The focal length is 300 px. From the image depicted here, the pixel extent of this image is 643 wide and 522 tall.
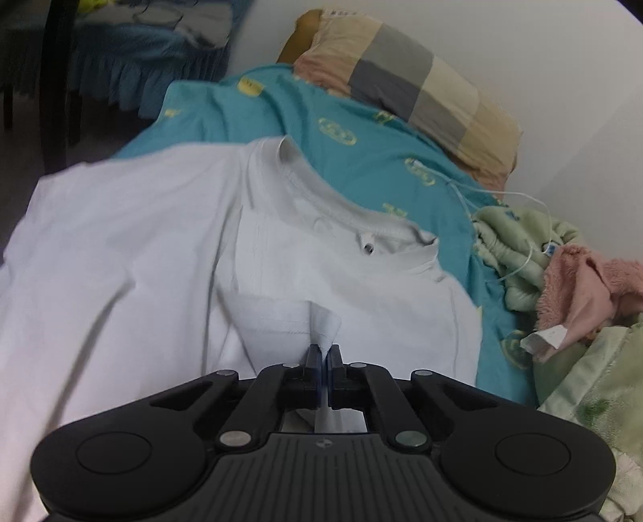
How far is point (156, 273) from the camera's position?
145 millimetres

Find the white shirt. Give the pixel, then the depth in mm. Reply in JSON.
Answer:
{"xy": [152, 257], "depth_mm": 149}

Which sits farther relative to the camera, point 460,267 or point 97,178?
point 460,267

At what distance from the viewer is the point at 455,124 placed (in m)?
0.639

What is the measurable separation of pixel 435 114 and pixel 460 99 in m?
0.116

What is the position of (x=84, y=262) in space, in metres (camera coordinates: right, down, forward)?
(-0.136, -0.011, 0.130)

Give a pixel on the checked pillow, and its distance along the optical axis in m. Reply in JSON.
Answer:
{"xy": [418, 88], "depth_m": 0.591}

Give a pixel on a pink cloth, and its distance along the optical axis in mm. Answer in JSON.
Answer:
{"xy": [582, 285], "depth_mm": 349}

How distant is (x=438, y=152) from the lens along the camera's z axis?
0.618 metres

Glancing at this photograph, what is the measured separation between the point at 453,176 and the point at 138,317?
0.648 meters

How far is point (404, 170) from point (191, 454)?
0.499 metres

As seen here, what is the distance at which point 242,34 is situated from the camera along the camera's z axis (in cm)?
72.0

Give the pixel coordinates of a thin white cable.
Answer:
(512, 193)

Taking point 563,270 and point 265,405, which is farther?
point 563,270

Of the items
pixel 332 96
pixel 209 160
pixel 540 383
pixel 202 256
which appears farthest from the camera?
pixel 332 96

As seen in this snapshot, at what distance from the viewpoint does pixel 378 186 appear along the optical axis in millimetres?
382

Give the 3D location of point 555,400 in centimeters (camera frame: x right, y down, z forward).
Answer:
(31.5, 16.1, 29.3)

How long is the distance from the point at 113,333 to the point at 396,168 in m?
0.453

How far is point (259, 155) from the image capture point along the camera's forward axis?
23.0 centimetres

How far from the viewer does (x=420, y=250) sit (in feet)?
0.928

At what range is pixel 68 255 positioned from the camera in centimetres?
12.7
